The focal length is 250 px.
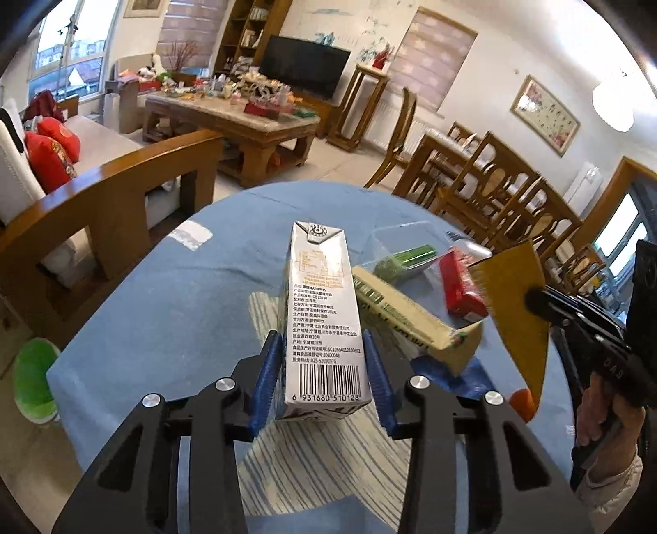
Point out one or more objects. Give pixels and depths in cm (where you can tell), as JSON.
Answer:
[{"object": "blue table", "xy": [164, 304], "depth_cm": 15.1}, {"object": "pale yellow carton", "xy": [407, 318], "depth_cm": 17.7}, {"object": "wooden sofa", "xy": [102, 205]}, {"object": "green bin", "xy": [35, 377]}, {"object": "silver milk carton", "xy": [322, 312], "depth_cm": 12.6}]

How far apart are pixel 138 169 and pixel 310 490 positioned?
0.733 m

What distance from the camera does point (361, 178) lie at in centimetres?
235.1

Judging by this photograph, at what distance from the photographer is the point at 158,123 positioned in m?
1.609

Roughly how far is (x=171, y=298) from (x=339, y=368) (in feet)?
0.415

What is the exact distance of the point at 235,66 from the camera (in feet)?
8.493

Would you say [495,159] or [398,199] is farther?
[495,159]

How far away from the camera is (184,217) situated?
84.4 centimetres

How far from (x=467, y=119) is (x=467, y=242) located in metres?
3.269

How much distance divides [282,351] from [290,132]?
5.715 feet

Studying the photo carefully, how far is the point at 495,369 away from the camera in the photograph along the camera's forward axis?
0.723 ft

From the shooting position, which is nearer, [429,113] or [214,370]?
[214,370]

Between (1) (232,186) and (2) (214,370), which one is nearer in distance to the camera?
(2) (214,370)

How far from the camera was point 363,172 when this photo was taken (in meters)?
2.500

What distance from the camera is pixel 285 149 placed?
1981 millimetres

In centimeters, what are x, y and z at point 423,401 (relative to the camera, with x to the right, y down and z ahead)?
(3.2, 3.9, 6.8)

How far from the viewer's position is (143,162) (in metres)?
0.496

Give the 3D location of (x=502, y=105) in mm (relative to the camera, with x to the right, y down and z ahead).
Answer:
(2268, -2144, 2039)
